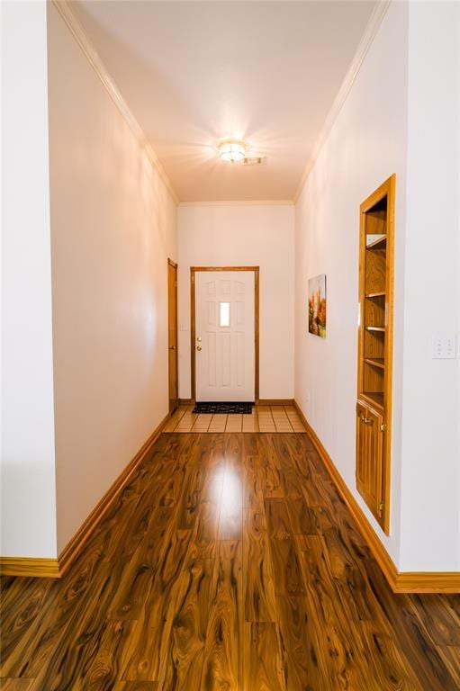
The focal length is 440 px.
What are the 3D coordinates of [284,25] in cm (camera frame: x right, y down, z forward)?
(30, -180, 248)

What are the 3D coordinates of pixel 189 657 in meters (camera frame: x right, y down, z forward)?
(-0.16, 1.19, 1.69)

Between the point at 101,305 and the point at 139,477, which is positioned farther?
the point at 139,477

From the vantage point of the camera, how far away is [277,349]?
6.41 meters

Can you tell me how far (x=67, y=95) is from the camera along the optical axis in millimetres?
2330

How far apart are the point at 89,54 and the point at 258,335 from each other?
4265 mm

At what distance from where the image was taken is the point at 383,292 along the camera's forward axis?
7.85ft

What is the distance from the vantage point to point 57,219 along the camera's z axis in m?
2.20

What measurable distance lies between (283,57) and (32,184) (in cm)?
178

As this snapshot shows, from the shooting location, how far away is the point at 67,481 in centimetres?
234

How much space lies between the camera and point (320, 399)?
167 inches

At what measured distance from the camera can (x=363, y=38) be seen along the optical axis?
2.56m

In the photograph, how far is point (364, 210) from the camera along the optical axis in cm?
260

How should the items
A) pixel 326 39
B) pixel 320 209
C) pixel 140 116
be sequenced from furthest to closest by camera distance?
pixel 320 209
pixel 140 116
pixel 326 39

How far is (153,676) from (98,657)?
0.24 metres

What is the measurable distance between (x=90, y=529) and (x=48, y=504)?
0.53 metres

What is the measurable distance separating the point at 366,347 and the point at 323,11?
1.85m

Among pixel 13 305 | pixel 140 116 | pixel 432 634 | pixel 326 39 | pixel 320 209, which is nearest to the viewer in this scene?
pixel 432 634

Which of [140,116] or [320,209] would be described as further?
[320,209]

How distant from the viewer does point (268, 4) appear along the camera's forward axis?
2307 millimetres

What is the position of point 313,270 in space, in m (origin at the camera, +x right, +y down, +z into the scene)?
(0.88, -0.79, 4.62)

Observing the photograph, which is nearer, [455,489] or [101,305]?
[455,489]

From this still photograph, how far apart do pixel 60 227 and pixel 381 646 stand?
7.76 feet
